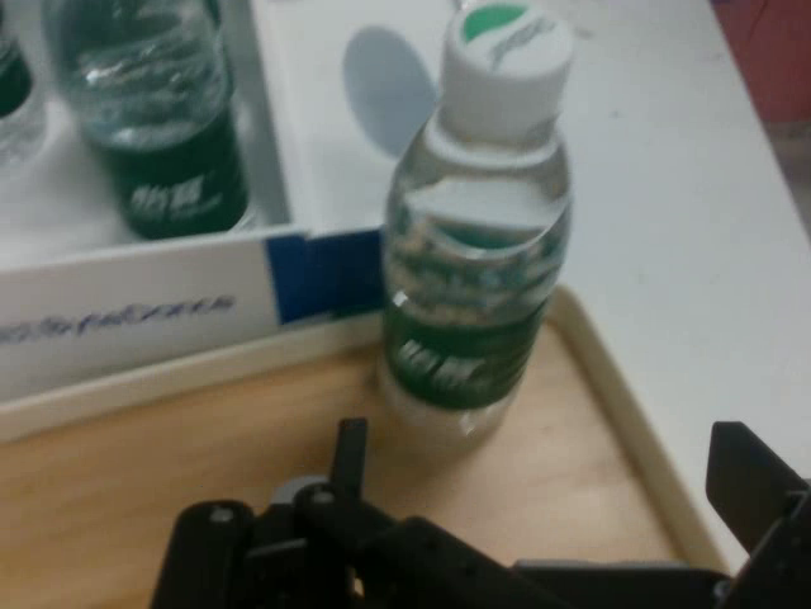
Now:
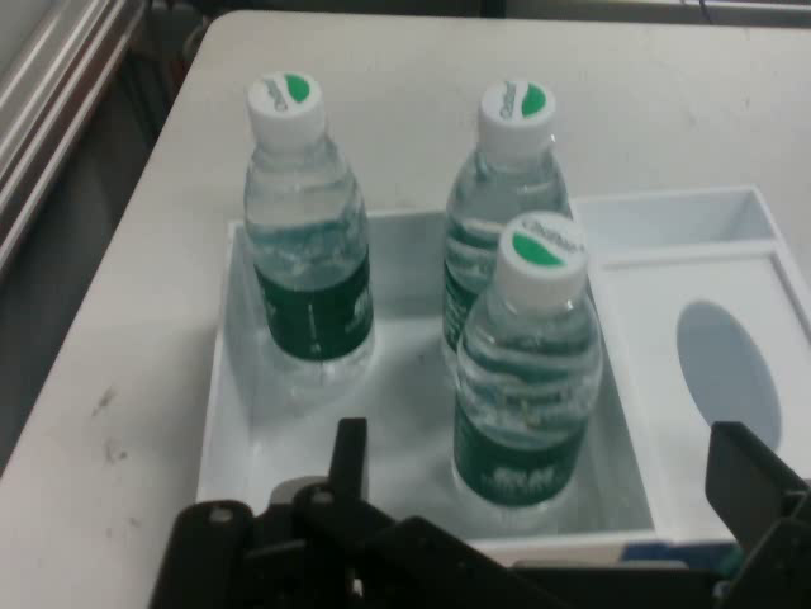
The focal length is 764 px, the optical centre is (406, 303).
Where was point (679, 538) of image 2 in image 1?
[319, 230]
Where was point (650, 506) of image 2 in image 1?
[292, 205]
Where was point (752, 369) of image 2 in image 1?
[419, 82]
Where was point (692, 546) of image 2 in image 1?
[336, 240]
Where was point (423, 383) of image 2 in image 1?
hidden
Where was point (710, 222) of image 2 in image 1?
out of view
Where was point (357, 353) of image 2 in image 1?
[18, 118]
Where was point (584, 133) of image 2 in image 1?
out of view
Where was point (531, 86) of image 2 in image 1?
out of view
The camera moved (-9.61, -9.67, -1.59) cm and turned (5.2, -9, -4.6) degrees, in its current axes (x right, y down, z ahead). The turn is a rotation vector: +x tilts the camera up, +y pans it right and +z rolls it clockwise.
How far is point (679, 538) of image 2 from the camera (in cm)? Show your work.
Match in image 1: (319, 230)
Lens distortion: small
Corrected for the turn = (319, 230) rotated by (-5.2, 9, 4.6) degrees = (443, 298)
Disparity in y = 298 - 538 = -240 px
Pixels from centre = 298 - 303 = -5 px
Depth = (focal length * move down - pixels from centre * move ahead) / disparity = (764 * (-9.67) - (-5) * (-1.59)) / (-240) = (-7387.88 - 7.95) / (-240) = -7395.83 / (-240) = 30.8 cm
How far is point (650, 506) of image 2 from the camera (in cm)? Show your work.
Match in image 1: (292, 205)
Lens distortion: small
Corrected for the turn = (292, 205) rotated by (-5.2, 9, 4.6) degrees = (419, 272)
Disparity in y = 272 - 506 = -234 px
Pixels from centre = 272 - 303 = -31 px
Depth = (focal length * move down - pixels from centre * move ahead) / disparity = (764 * (-9.67) - (-31) * (-1.59)) / (-234) = (-7387.88 - 49.29) / (-234) = -7437.17 / (-234) = 31.8 cm
